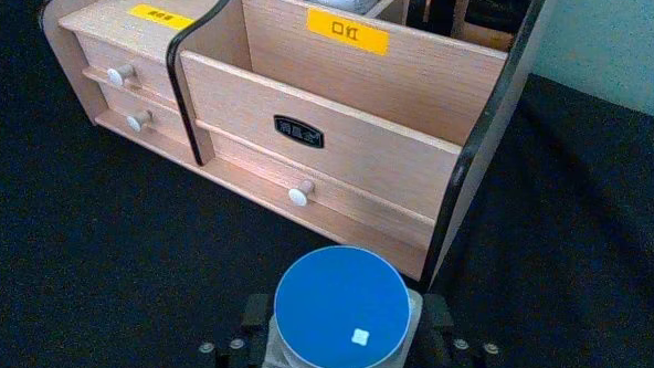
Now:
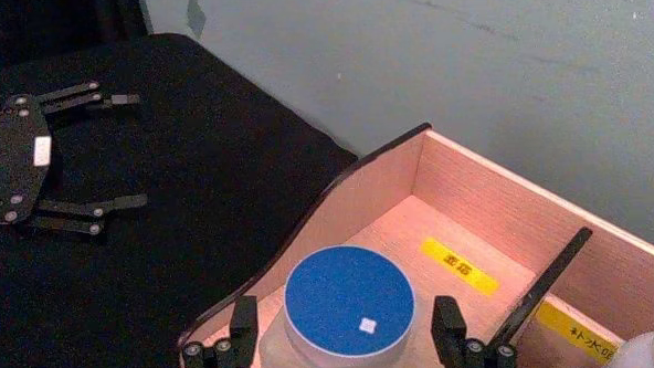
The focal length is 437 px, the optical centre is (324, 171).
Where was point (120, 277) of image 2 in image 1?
[1, 73]
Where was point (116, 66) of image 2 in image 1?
out of view
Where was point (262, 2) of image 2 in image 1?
out of view
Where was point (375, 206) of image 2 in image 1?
out of view
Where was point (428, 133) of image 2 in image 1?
out of view
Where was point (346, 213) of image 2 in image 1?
out of view
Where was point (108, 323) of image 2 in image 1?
out of view
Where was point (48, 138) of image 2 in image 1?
out of view
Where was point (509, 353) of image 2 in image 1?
on the gripper
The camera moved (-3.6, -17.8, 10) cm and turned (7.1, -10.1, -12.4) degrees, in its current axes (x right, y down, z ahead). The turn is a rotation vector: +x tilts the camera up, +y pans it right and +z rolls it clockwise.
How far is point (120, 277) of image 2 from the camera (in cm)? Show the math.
In image 1: (1, 73)
Lens distortion: small
Without the rotation = (1, 73) rotated by (-7.1, 10.1, 12.4) degrees = (132, 84)
Shift in y = 84 - 277 = -193 px
Pixels from centre = 84 - 171 = -87 px
Depth = (focal length * move down - pixels from centre * move ahead) / shift = (437 * (-17.8) - (-87) * 10) / (-193) = (-7778.6 - (-870)) / (-193) = -6908.6 / (-193) = 35.8 cm
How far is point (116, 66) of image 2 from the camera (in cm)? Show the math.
In image 1: out of view, so can't triangulate
Depth by eye ≈ 64.7 cm
